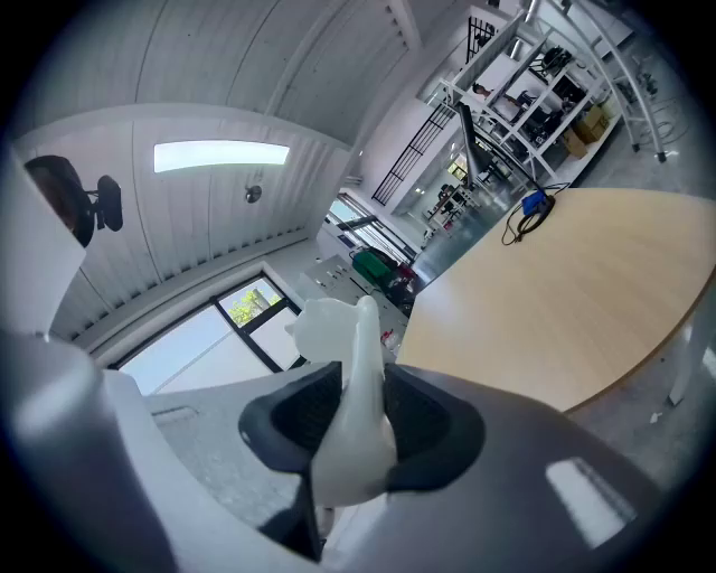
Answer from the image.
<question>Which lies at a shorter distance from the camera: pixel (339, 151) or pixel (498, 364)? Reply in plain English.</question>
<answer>It's pixel (498, 364).</answer>
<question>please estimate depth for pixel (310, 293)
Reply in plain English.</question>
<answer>Depth: 253 centimetres.</answer>
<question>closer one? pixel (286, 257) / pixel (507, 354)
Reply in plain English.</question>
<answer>That's pixel (507, 354).</answer>
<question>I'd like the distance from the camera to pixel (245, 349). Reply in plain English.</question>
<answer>That's 212 centimetres.</answer>
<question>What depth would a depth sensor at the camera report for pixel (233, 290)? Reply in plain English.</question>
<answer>About 239 centimetres from the camera.</answer>
